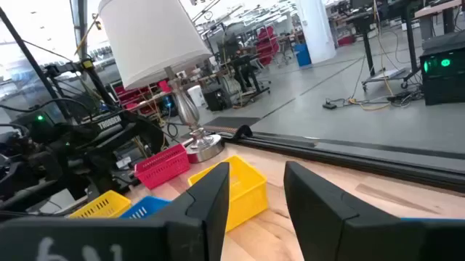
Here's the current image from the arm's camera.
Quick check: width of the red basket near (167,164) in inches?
5.5
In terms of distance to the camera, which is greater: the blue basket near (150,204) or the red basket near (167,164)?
red basket
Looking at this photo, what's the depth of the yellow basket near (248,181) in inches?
17.3
